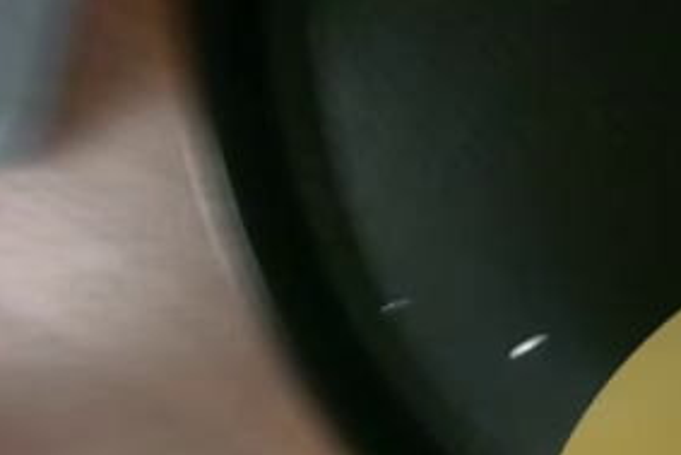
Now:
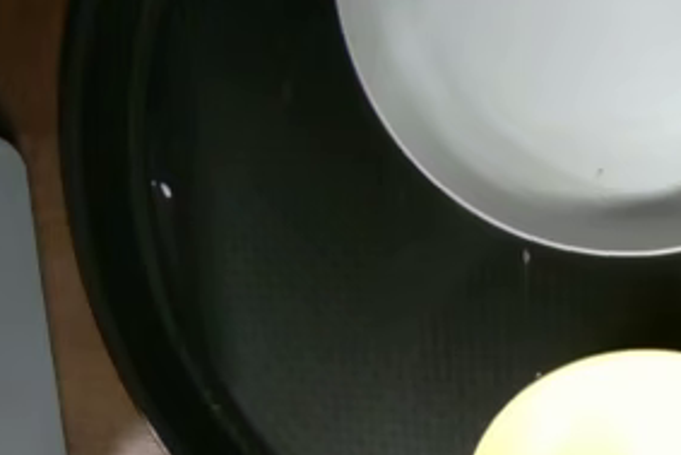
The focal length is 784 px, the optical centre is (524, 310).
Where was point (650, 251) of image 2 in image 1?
out of view
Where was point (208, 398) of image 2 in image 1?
[285, 79]
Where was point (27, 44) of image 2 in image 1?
out of view
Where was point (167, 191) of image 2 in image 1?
out of view
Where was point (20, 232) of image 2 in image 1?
out of view
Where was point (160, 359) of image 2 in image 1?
out of view
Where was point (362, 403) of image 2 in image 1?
[519, 182]
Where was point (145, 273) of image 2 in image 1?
out of view
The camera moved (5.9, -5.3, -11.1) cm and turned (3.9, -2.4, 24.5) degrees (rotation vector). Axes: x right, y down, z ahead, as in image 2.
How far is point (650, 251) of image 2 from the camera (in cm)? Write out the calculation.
Same point in image 1: out of view, so can't triangulate
Depth by eye ≈ 25.3 cm
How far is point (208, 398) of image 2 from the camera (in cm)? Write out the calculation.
Same point in image 1: (285, 79)
Lens distortion: small
Without the rotation = (285, 79) rotated by (-3.9, 2.4, -24.5) degrees = (261, 246)
Parallax in y = 246 − 398 = -152 px
Pixels from centre = 246 − 310 = -64 px
Depth = (focal length × move down − pixels from centre × move ahead) / parallax = (784 × (-5.3) − (-64) × (-11.1)) / (-152) = (-4155.2 − 710.4) / (-152) = -4865.6 / (-152) = 32.0 cm
